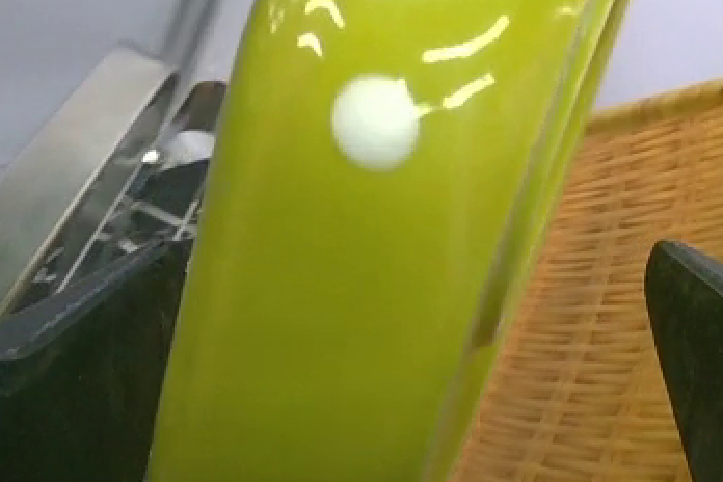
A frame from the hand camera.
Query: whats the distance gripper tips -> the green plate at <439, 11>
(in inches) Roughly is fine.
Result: ~3 in
